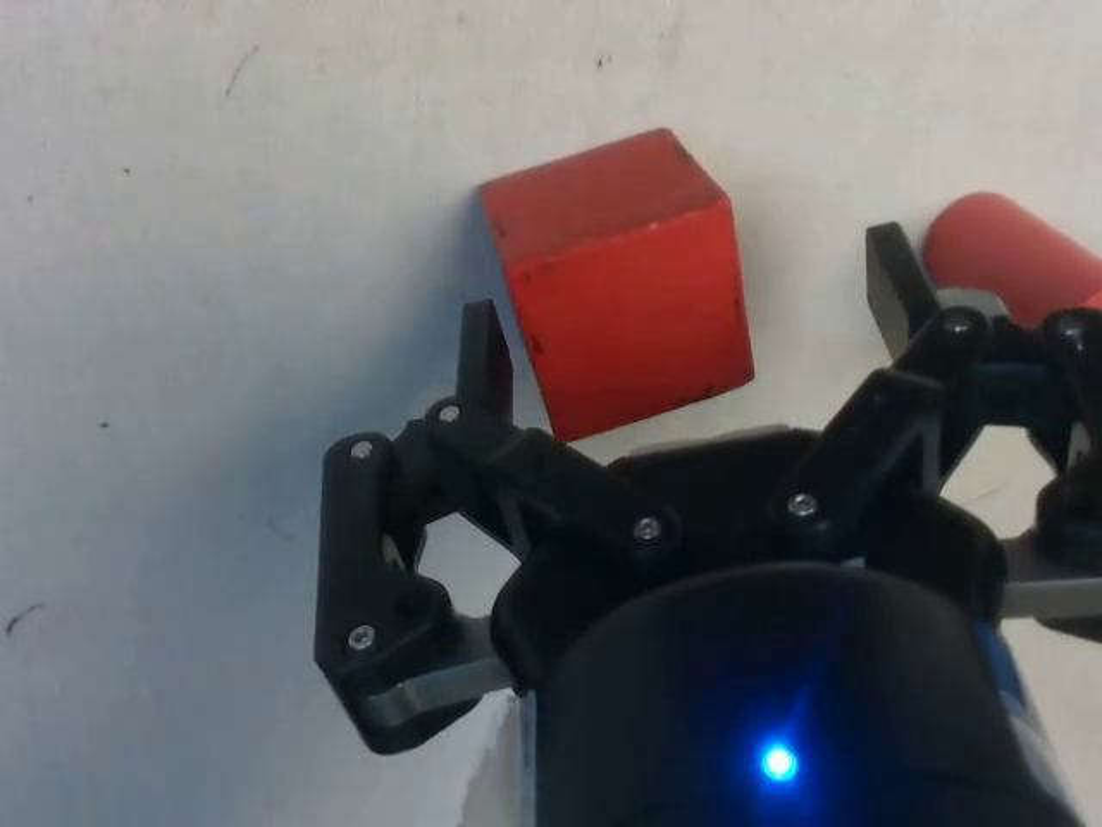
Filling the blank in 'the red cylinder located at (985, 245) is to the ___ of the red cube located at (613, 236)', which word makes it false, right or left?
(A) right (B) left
(B) left
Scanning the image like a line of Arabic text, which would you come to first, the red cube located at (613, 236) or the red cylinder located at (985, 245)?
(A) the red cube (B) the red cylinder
(B) the red cylinder
